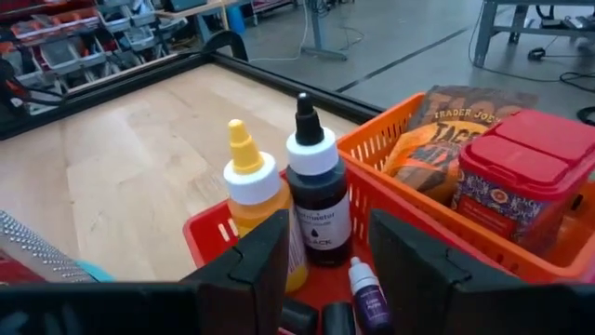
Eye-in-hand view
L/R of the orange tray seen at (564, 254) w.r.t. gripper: Right
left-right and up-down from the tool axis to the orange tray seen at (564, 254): Right: 15.1cm, then down: 5.7cm
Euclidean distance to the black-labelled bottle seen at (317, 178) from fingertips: 5.2cm
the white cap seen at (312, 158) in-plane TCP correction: Left: 0.4cm, then up: 0.7cm
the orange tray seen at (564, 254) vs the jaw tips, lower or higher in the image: Lower
